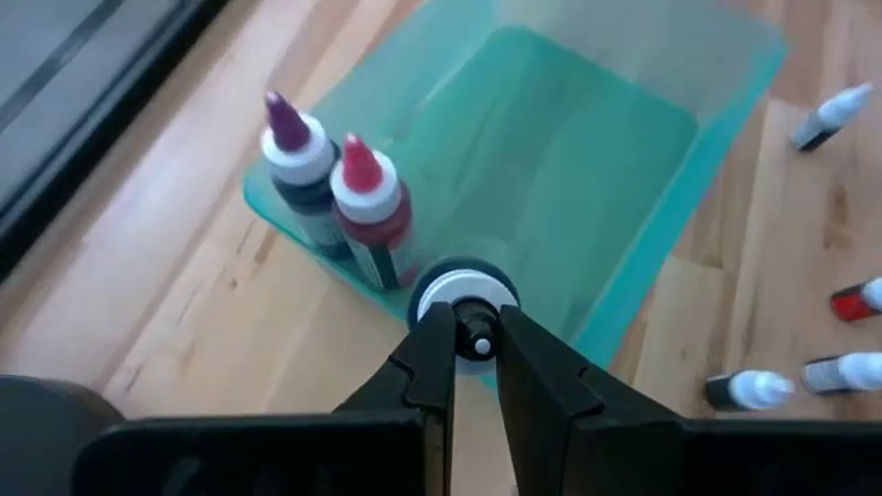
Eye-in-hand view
Question: Figure out the three-component gripper-frame offset to the green tray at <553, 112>. I need it in centimetres. Round it.
Answer: 7 centimeters to the right; 4 centimeters up; 23 centimeters forward.

Question: Figure out the three-component gripper-frame offset to the white cap at <761, 387>. I need it in centimetres. Round it.
Answer: 13 centimeters to the right; 7 centimeters down; 7 centimeters forward.

